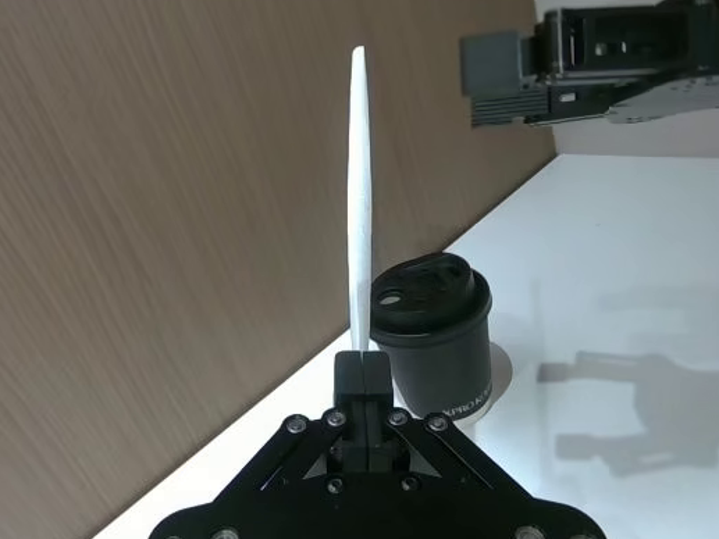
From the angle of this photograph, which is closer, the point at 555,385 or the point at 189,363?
the point at 555,385

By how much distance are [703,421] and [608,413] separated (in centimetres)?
5.3

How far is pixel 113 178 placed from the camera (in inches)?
14.40

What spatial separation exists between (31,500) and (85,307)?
0.136 m

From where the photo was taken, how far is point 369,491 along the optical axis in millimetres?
120

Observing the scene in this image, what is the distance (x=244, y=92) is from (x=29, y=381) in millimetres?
257

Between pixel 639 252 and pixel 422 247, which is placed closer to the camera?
pixel 639 252

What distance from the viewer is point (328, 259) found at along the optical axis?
515 mm

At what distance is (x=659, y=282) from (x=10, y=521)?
0.523m

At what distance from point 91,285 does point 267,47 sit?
0.227m

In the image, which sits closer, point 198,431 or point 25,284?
point 25,284

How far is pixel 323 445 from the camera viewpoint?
146 mm

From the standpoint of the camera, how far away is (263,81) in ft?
1.418

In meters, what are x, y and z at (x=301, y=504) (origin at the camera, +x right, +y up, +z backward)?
(-0.013, -0.050, -0.118)

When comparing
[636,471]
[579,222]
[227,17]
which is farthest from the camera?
[579,222]

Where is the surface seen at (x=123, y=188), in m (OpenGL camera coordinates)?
(-0.164, 0.057, -0.371)

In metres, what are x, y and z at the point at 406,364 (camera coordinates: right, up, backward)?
(0.030, -0.061, -0.359)

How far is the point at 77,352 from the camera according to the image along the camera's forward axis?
371 mm

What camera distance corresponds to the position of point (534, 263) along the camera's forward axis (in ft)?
1.796

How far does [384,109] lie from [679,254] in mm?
301

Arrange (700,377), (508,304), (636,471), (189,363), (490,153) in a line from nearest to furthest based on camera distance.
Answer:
(636,471), (700,377), (189,363), (508,304), (490,153)

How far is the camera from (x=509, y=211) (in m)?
0.658

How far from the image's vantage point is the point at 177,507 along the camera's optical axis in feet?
1.332
